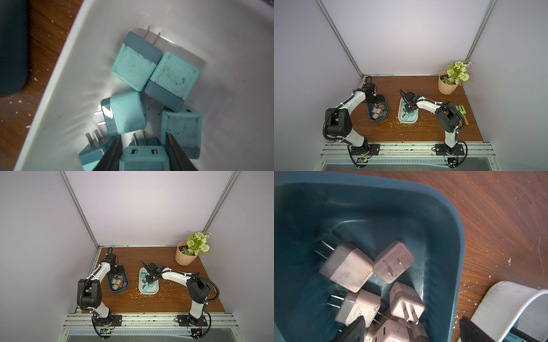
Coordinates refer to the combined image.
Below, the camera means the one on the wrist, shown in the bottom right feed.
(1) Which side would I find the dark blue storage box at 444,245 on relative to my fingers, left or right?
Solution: Right
